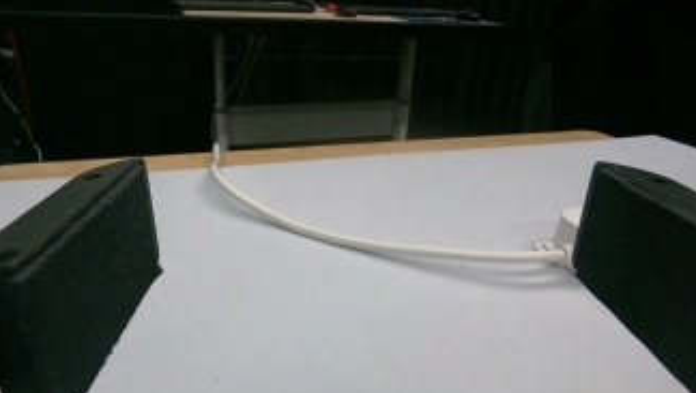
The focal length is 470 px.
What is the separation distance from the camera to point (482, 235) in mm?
350

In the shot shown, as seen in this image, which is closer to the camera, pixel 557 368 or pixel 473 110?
pixel 557 368

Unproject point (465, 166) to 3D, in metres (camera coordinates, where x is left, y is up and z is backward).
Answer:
(-0.121, 0.031, -0.491)

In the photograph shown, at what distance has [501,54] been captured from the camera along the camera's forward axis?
223.0cm

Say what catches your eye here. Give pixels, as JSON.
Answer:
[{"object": "cable", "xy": [359, 243]}]

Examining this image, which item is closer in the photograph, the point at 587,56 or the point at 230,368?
the point at 230,368

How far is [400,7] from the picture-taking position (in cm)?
193.9

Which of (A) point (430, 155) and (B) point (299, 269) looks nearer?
(B) point (299, 269)

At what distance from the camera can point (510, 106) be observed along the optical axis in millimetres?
2345

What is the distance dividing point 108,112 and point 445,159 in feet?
5.854

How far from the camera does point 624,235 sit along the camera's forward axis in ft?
0.299

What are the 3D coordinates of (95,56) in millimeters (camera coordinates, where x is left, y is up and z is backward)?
(996, 551, -1798)

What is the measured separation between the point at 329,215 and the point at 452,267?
0.106 m

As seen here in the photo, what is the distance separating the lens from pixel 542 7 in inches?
90.38

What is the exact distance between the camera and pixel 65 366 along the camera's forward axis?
0.067 m

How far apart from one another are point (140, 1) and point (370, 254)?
189.6 centimetres

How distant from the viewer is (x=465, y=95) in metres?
2.257

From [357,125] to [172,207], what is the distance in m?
1.772
